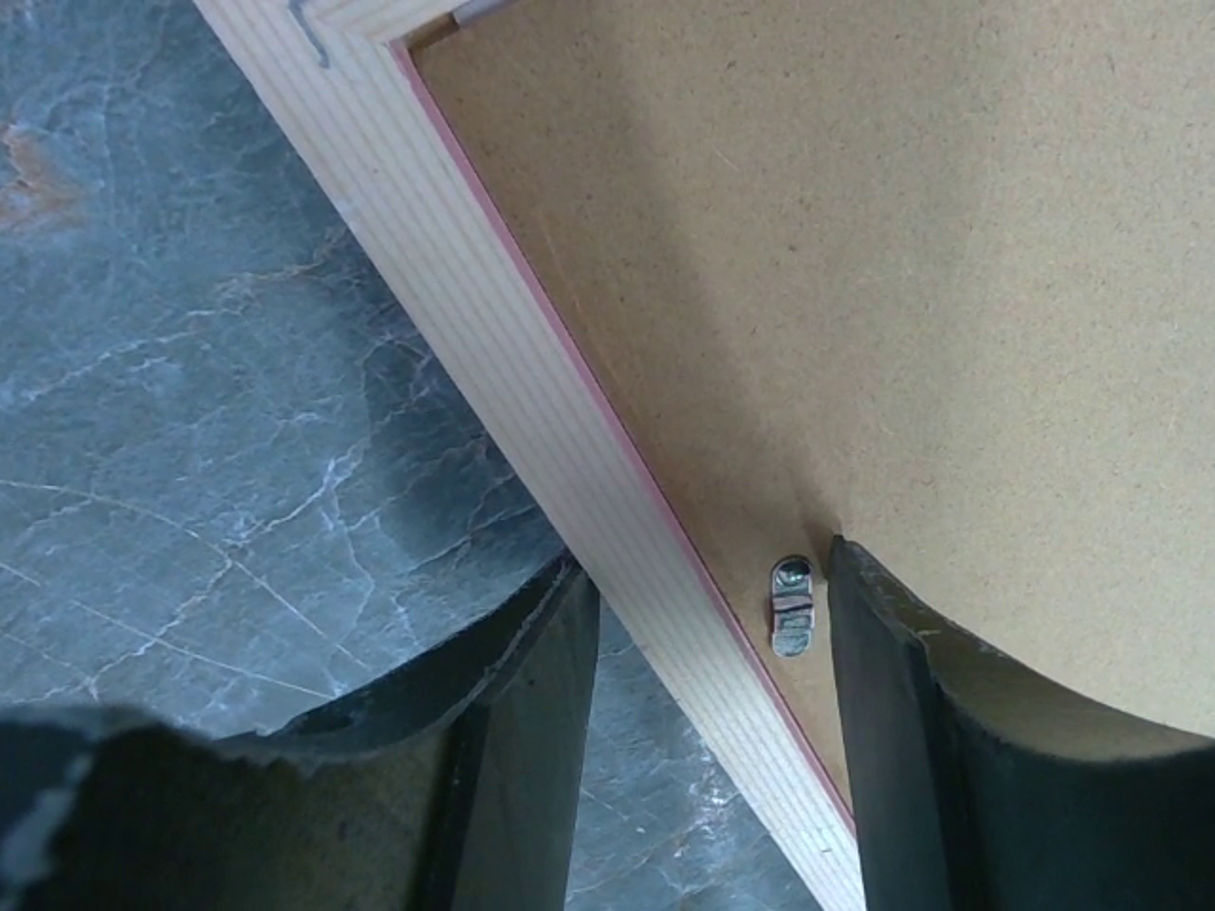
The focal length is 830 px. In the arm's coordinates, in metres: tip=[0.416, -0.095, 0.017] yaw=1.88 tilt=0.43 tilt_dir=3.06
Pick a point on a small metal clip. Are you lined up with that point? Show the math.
Small metal clip: at (794, 574)
Going straight down, the gripper lands at: (710, 542)
Error right in the picture ~ 0.016 m
Error up in the picture ~ -0.009 m
Picture right, in the arm's axes = (cos(yaw), sin(yaw)) = (cos(1.88), sin(1.88)) = (-0.304, 0.953)
Picture up, in the arm's axes = (-sin(yaw), cos(yaw)) = (-0.953, -0.304)
Move = error right * picture right + error up * picture up = 0.016 * (-0.304, 0.953) + (-0.009) * (-0.953, -0.304) = (0.004, 0.018) m
Target = tip + move = (0.416, -0.095) + (0.004, 0.018) = (0.420, -0.077) m
Length of the move = sqrt(0.004**2 + 0.018**2) = 0.018 m
Lined up (within 0.02 m)? 0.018 < 0.02, so yes
